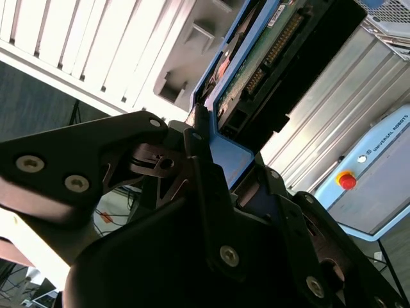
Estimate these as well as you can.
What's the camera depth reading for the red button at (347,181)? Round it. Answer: Approximately 48 centimeters.
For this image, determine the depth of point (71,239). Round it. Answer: Depth: 7 centimeters.
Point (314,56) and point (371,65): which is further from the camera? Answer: Point (371,65), by depth.
